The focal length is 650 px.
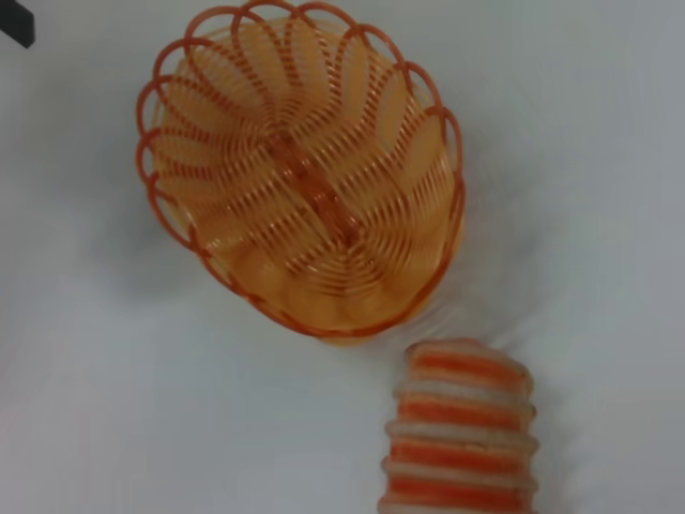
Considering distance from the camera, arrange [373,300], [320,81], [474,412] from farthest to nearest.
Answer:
1. [320,81]
2. [373,300]
3. [474,412]

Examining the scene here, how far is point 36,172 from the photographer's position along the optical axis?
1.197ft

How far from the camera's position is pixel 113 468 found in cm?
30.2

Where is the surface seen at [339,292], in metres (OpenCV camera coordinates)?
(-0.004, 0.016, 0.300)

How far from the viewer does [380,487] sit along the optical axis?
28.1 cm

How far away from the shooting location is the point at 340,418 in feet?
0.963

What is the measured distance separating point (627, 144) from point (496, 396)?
148mm

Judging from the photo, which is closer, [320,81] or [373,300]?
[373,300]

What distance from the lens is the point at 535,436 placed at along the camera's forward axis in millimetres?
279

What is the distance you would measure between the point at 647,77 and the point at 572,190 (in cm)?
7.2

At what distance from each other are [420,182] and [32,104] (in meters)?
0.238

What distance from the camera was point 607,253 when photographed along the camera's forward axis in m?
0.300

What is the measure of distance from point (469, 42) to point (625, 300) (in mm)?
158

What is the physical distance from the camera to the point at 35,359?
0.326 meters

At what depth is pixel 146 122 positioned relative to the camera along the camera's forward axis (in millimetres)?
340

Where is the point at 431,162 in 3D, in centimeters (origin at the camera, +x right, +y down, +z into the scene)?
(3.7, -4.4, 29.3)

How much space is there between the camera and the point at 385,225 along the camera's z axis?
0.307m

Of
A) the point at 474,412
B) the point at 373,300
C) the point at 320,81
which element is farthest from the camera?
the point at 320,81

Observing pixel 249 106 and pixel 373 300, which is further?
pixel 249 106

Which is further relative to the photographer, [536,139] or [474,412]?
[536,139]

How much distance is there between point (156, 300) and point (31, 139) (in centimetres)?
13.1

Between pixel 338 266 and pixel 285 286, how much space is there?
0.090 ft

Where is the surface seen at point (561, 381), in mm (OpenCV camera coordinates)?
(92, 53, 284)
